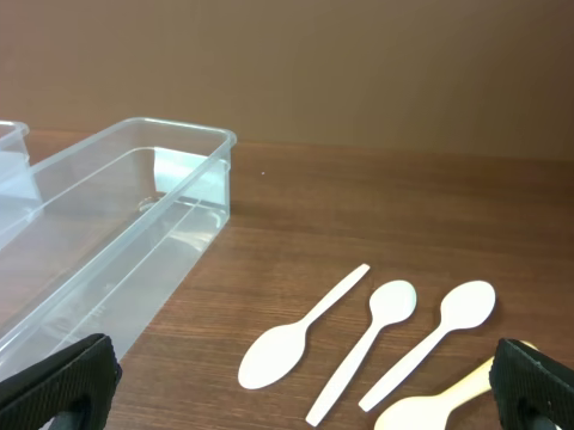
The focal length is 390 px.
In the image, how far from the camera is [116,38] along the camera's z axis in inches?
22.04

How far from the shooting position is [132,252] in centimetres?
27.3

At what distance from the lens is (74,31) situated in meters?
0.56

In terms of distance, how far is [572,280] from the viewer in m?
0.38

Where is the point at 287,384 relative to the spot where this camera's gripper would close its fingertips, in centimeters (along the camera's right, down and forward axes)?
(-0.3, 8.7, 18.4)

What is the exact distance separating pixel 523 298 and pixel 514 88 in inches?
13.96

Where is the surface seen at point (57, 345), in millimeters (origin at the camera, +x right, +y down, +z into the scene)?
(-131, 75, 227)

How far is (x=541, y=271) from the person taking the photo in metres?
0.39

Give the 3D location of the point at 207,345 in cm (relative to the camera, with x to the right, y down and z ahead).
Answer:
(-6.1, 10.2, 30.5)

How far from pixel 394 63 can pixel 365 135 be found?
0.12 m

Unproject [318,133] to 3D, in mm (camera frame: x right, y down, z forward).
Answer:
(52, -131, 621)

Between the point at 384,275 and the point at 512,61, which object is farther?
the point at 512,61

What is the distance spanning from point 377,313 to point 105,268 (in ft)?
0.71

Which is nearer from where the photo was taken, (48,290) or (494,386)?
(494,386)

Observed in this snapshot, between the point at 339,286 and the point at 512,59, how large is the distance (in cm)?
43.4

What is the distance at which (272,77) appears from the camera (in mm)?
576

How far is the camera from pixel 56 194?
36.2 centimetres

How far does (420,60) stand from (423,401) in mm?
463

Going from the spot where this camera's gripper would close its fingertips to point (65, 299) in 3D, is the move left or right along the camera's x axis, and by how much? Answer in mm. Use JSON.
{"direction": "left", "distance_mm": 127}

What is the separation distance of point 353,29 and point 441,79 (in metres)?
0.15

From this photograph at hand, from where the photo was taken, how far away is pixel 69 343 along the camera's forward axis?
0.24 meters

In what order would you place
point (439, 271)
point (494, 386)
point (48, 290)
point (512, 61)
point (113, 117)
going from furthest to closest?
point (113, 117) > point (512, 61) > point (439, 271) > point (48, 290) > point (494, 386)

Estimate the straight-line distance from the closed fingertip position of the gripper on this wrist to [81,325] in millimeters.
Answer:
198

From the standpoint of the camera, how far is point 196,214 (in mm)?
378

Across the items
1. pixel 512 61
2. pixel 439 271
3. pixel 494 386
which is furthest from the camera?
pixel 512 61

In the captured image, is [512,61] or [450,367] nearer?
[450,367]

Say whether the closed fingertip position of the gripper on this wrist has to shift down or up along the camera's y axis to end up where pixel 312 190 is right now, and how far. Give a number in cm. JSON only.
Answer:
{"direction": "up", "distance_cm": 6.7}
